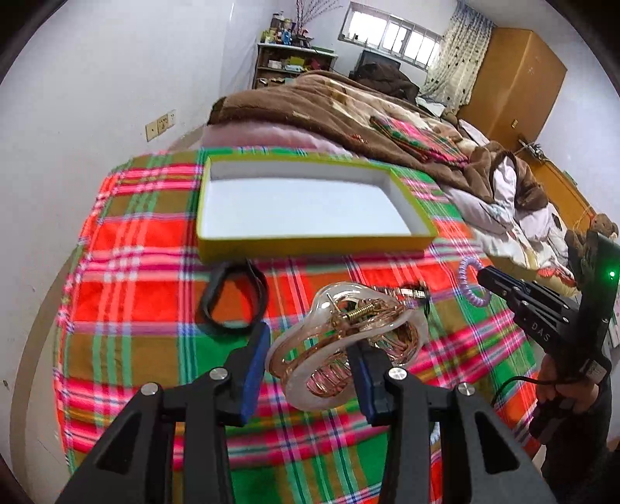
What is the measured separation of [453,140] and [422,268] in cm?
100.0

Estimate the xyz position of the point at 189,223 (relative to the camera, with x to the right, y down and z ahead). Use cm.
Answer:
(-12.8, -4.7, 23.7)

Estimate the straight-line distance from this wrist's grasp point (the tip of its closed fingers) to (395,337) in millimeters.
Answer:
50

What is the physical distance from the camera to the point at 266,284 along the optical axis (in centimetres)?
20.0

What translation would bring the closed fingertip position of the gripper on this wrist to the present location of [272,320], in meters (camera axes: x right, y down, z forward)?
(-0.028, 0.010, 0.065)

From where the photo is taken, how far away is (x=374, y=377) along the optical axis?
0.075 metres

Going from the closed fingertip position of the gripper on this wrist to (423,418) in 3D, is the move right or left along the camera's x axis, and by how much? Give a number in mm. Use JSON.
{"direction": "right", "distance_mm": 33}

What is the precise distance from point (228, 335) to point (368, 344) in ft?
0.404

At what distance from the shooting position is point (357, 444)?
0.143m

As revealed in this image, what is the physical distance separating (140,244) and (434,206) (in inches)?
17.87

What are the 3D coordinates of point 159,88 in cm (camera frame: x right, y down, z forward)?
(-70.7, -85.9, 73.4)

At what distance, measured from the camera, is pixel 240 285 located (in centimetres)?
20.8

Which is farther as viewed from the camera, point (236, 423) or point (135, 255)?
point (135, 255)

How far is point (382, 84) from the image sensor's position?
65.87 inches

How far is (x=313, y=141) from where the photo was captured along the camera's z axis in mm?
482

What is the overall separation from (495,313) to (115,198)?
54.5cm

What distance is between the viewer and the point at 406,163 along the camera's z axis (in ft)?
1.772

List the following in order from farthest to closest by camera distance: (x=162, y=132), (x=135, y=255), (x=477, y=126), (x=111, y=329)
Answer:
(x=477, y=126), (x=162, y=132), (x=135, y=255), (x=111, y=329)

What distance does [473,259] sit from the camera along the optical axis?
0.199 meters

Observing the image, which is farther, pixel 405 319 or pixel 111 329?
pixel 111 329

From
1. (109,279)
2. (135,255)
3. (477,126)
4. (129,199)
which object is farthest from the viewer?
(477,126)

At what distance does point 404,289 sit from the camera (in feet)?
0.764

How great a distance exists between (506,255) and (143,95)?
1.585 metres

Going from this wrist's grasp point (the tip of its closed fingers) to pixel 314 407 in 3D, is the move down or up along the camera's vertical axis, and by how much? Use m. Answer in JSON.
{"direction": "down", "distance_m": 0.041}

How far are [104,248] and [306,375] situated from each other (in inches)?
9.57

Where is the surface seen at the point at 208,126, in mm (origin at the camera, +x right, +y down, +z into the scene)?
(-235, -337, 468)

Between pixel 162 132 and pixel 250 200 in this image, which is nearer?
pixel 250 200
